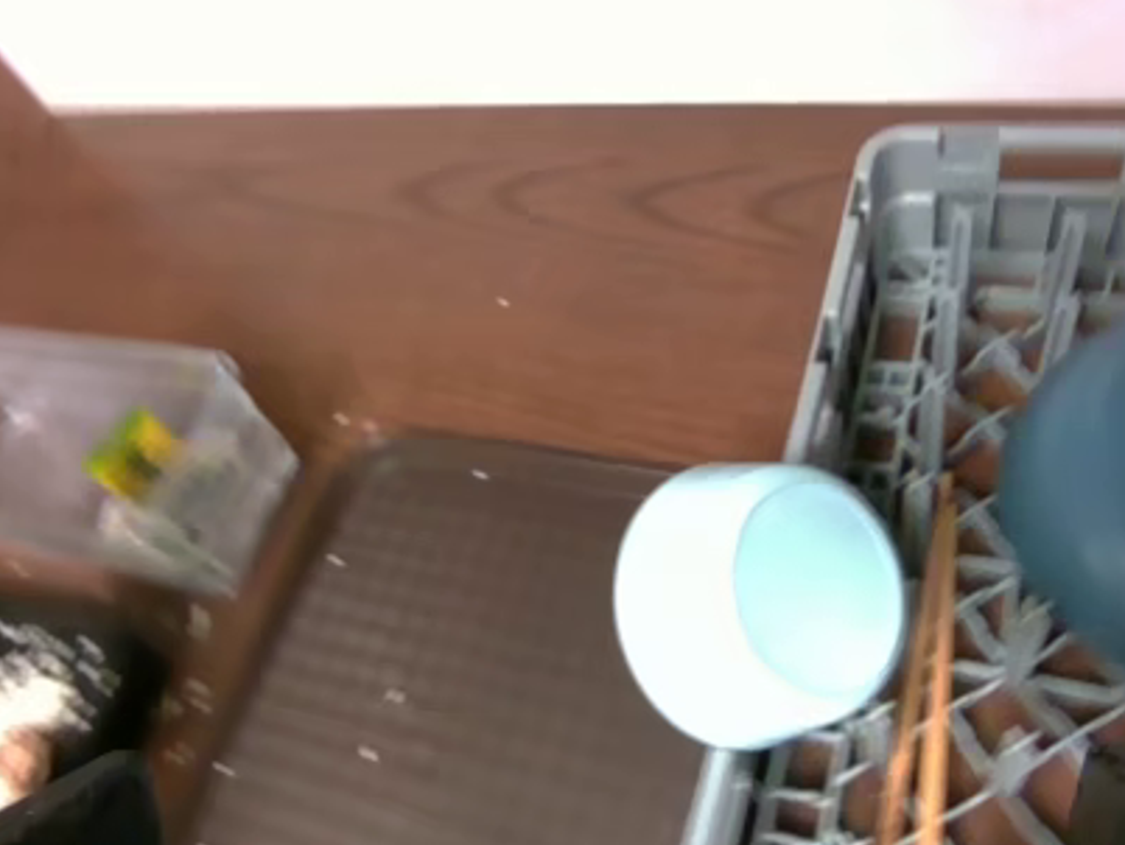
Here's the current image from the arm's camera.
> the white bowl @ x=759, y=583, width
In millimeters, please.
114 mm.
